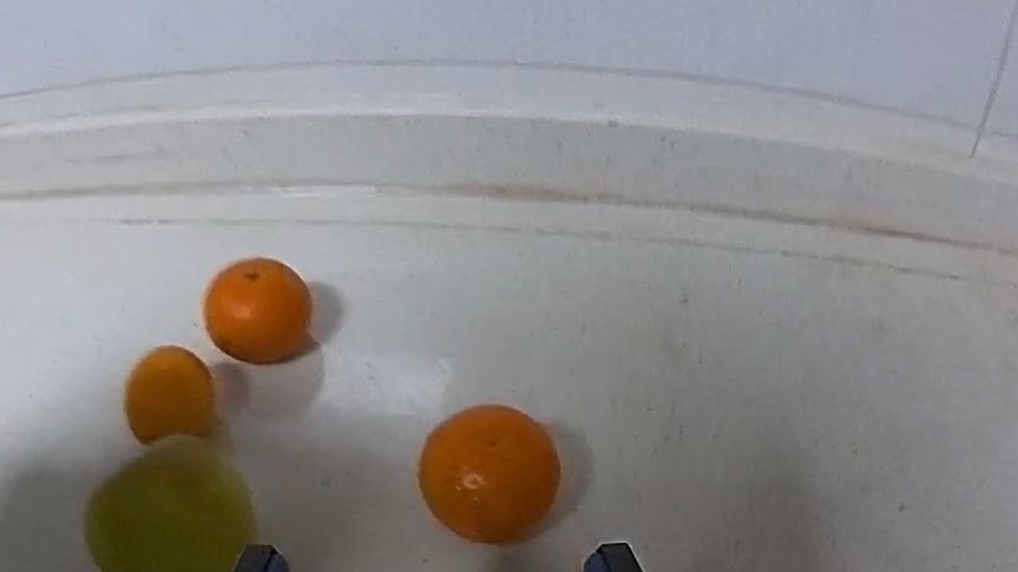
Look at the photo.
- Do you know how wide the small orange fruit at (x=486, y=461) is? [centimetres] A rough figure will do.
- around 4 cm
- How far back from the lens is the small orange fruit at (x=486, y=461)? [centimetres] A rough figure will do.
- around 20 cm
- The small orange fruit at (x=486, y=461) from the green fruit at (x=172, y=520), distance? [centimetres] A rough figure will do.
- around 8 cm
